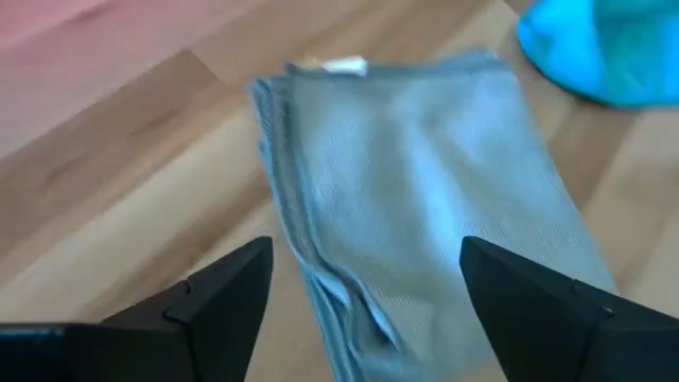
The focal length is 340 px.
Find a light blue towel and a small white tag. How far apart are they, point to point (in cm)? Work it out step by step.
Light blue towel: at (411, 166), depth ≈ 16.8 cm
Small white tag: at (350, 65), depth ≈ 17.6 cm
Difference in the image plane ≈ 6.0 cm
Depth difference = 17.6 − 16.8 = 0.8 cm
Total distance = √(difference in the image plane² + depth difference²) = √(6.0² + 0.8²) = 6.1 cm
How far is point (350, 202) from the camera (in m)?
0.159
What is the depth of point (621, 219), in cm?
21.0
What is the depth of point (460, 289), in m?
0.166
